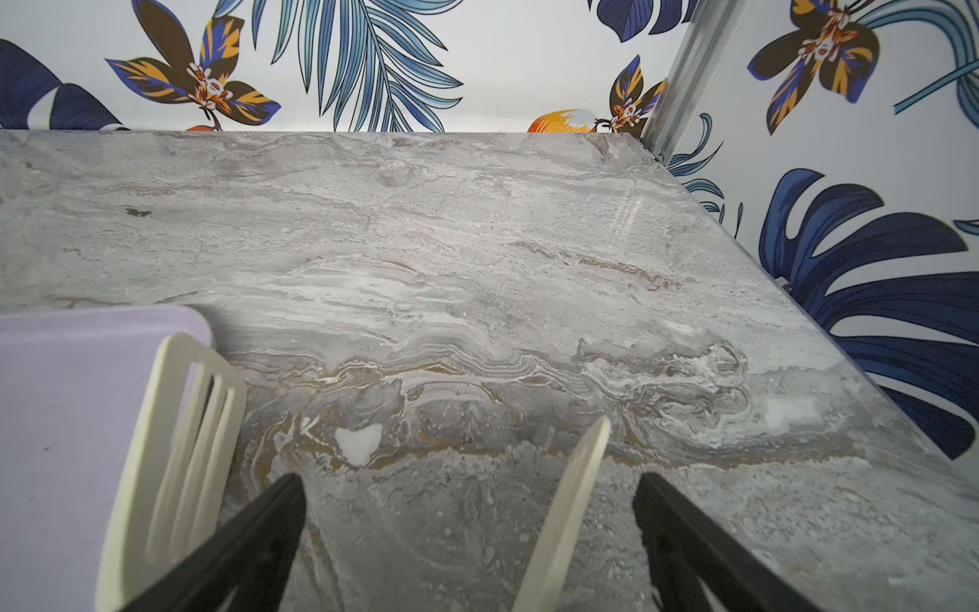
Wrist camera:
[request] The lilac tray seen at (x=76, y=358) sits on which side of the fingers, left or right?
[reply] left
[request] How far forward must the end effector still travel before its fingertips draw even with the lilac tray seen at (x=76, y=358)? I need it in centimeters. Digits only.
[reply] 8
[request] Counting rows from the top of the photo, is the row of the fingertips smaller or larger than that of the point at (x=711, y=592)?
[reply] smaller
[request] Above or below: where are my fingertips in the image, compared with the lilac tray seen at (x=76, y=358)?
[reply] below
